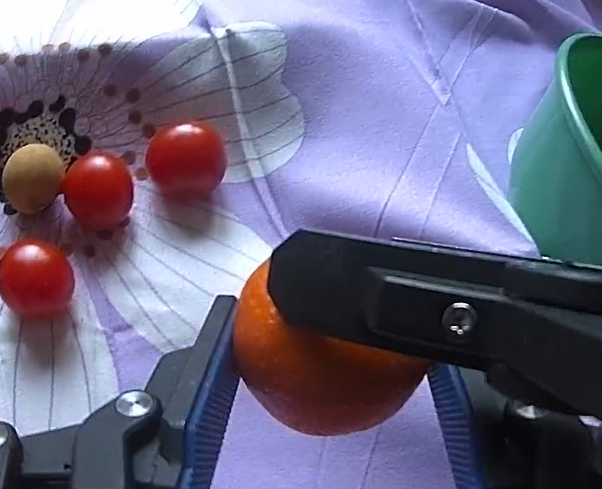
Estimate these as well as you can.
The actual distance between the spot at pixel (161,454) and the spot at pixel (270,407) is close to 3.1cm.
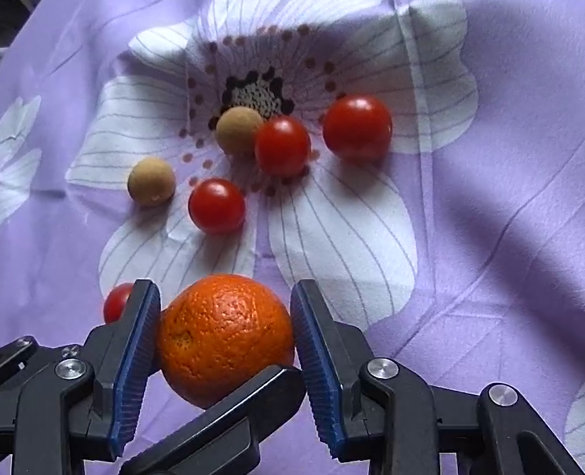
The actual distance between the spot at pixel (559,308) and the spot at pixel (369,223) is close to 8.7cm.
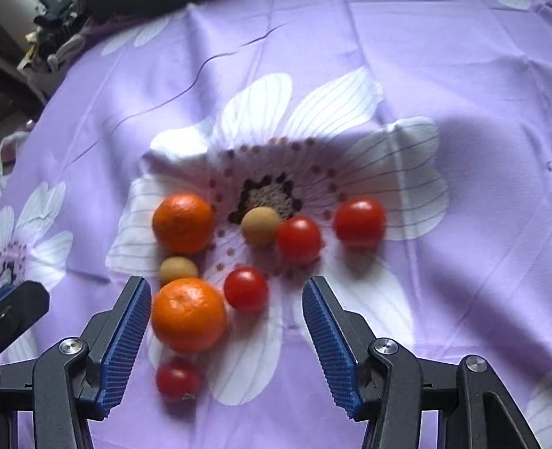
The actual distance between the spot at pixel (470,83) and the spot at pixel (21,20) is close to 119.4cm.
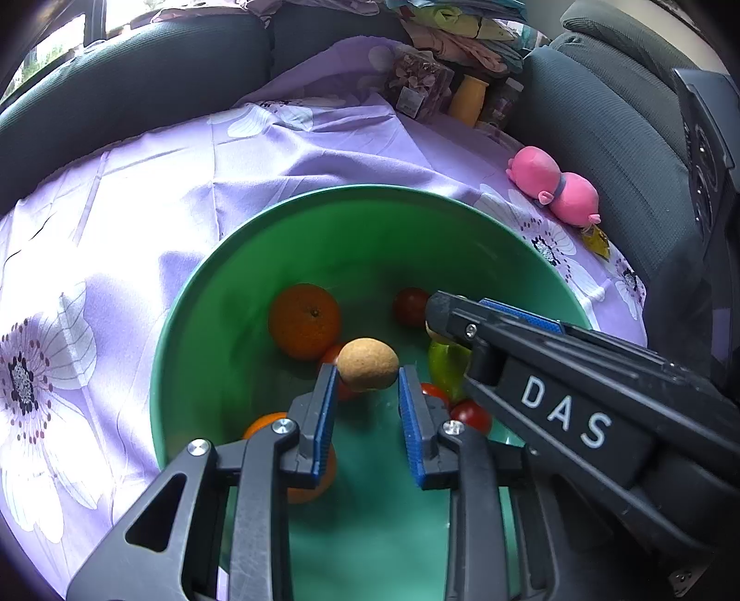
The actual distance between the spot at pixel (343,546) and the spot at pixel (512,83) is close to 72.4cm.
